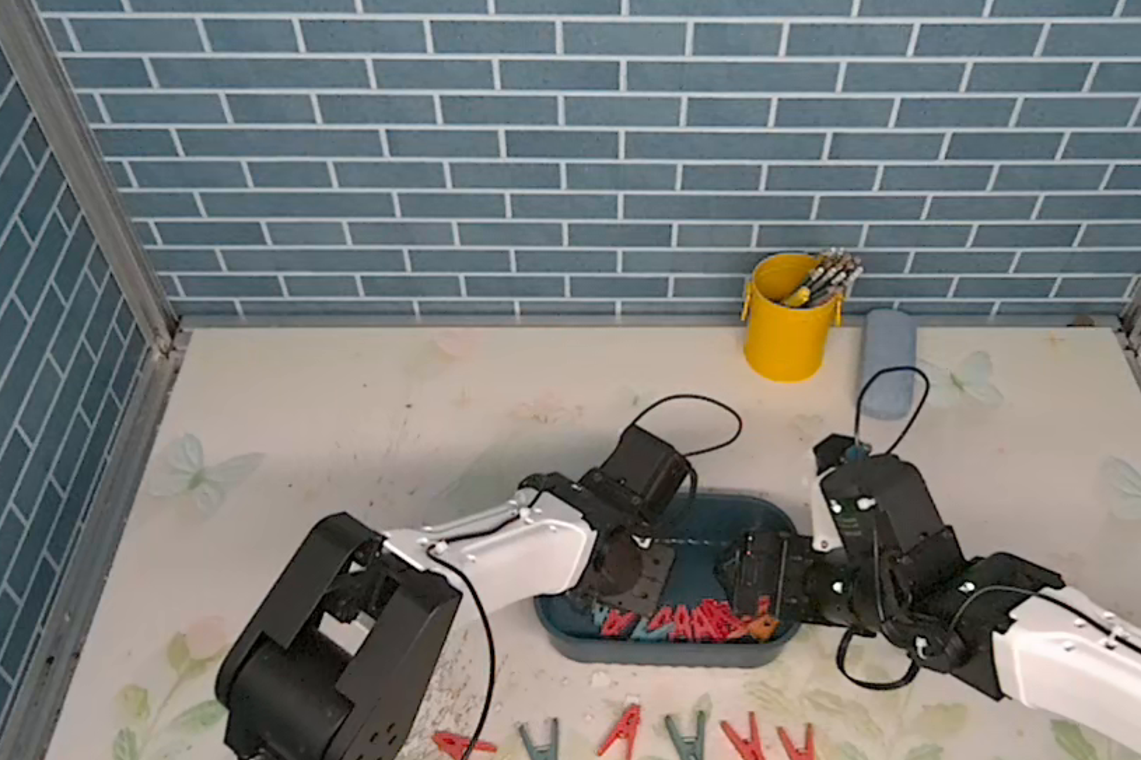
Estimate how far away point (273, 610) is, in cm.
55.7
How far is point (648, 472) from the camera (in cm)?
80.3
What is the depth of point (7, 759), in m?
0.945
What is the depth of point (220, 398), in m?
1.177
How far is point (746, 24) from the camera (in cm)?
97.7
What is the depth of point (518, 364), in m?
1.209
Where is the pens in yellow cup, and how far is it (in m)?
(828, 282), 1.054 m
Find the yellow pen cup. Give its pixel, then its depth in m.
(787, 338), 1.148 m
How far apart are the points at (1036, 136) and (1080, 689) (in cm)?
70.3
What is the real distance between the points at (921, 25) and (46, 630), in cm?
103.9
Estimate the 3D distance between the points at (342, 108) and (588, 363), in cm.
38.4
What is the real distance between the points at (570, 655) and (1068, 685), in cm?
49.0
